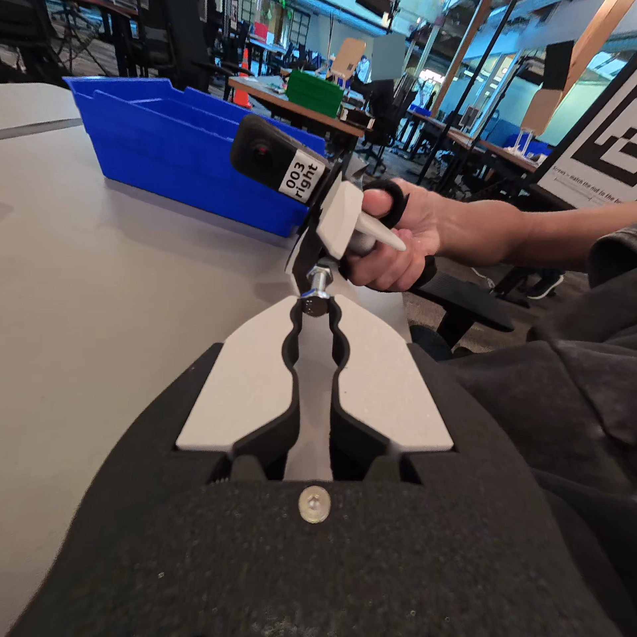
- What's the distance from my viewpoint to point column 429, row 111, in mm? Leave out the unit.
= 4921
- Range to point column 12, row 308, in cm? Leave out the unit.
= 20.2
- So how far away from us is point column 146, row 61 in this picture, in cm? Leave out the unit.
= 244.3
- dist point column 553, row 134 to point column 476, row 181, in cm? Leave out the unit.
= 204.0
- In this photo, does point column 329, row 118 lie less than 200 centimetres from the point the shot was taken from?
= Yes
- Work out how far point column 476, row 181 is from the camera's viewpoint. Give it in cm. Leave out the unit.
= 302.6
